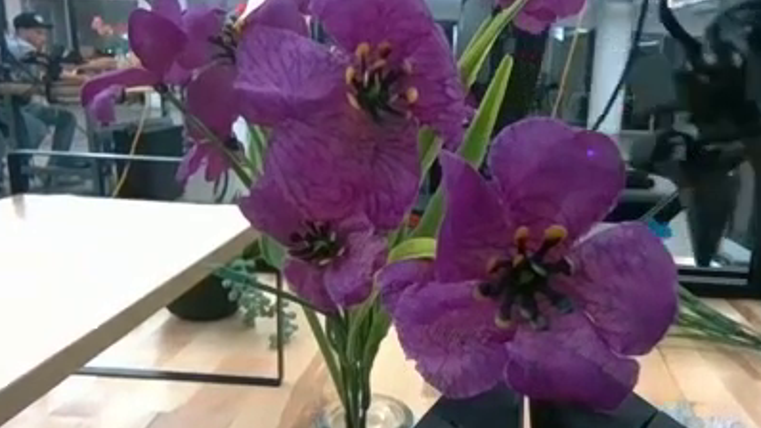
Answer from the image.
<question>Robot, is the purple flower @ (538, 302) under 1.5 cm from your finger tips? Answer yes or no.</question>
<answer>no</answer>
